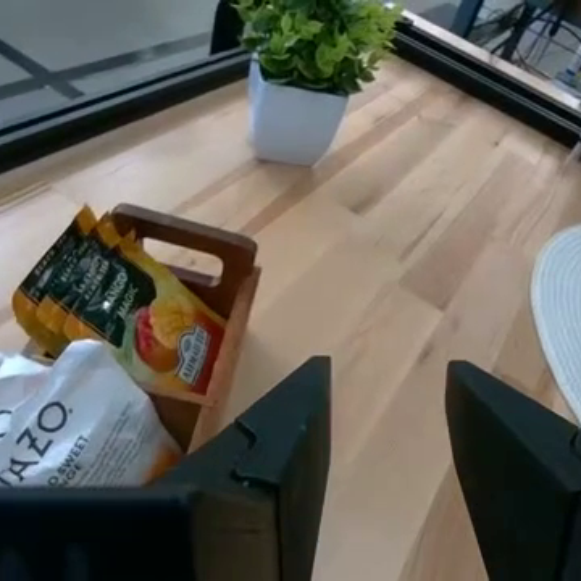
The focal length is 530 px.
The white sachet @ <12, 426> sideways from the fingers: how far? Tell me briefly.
11.4 centimeters to the left, approximately.
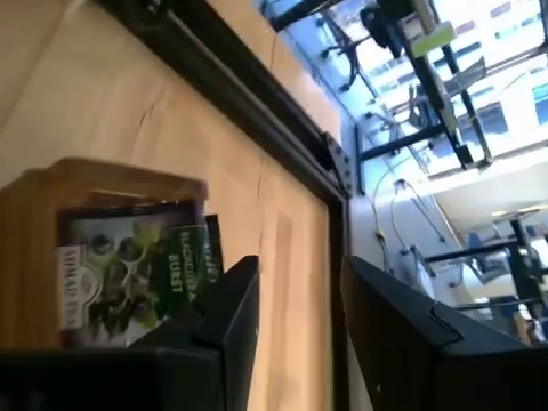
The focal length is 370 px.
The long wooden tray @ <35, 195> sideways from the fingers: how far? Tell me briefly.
9.3 centimeters to the left, approximately.
